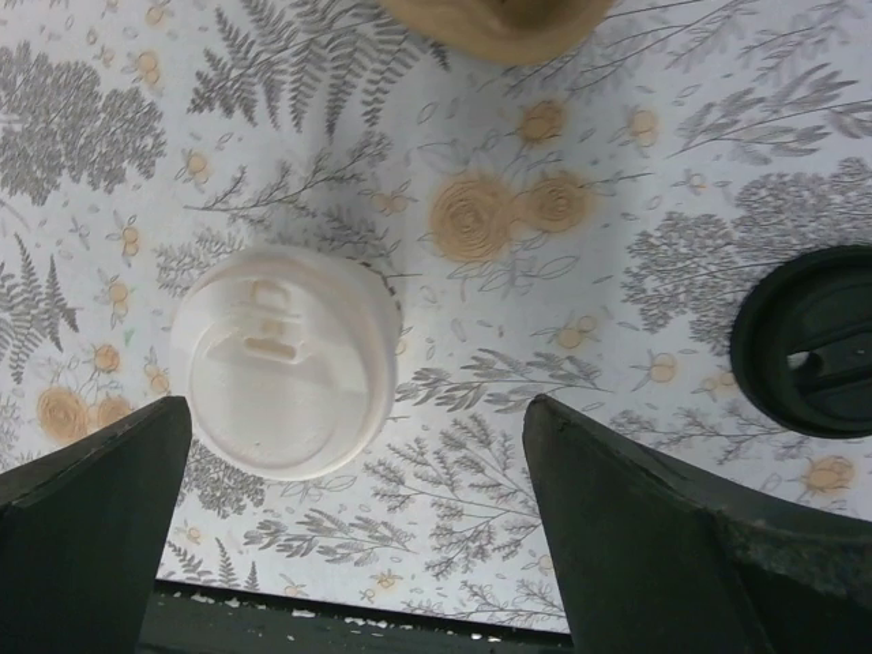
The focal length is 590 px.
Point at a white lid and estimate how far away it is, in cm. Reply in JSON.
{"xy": [277, 357], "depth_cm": 21.1}
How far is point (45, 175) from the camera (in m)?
0.351
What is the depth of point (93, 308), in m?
0.364
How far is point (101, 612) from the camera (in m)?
0.100
